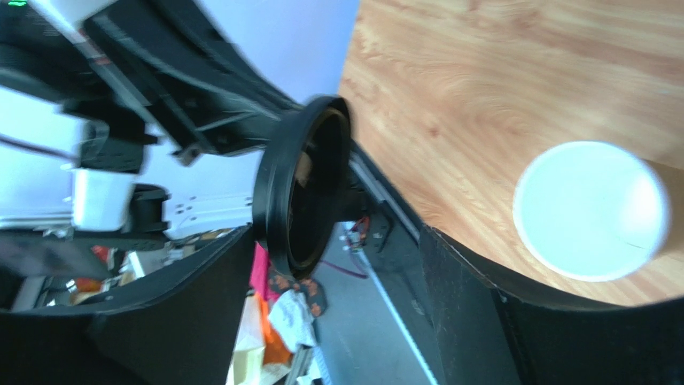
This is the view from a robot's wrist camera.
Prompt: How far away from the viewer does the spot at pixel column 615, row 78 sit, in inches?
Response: 11.0 inches

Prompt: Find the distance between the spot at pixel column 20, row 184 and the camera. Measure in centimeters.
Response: 73.1 centimeters

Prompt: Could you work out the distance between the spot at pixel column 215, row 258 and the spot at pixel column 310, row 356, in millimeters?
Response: 885 millimeters

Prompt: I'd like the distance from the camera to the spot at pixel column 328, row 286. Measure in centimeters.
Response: 79.6 centimeters

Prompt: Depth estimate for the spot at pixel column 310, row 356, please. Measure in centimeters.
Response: 88.8 centimeters

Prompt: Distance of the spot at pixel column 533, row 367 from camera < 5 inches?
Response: yes

